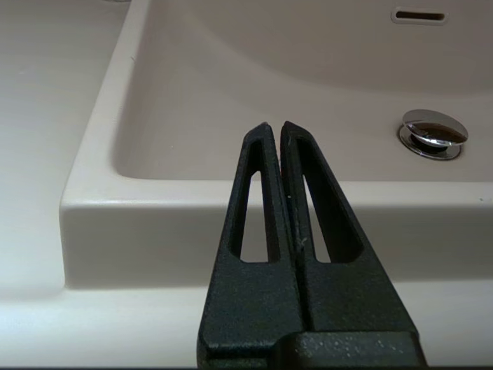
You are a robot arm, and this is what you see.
How wide do my fingers need to spread to hold the chrome drain plug (cm)?
Just about 5.8 centimeters.
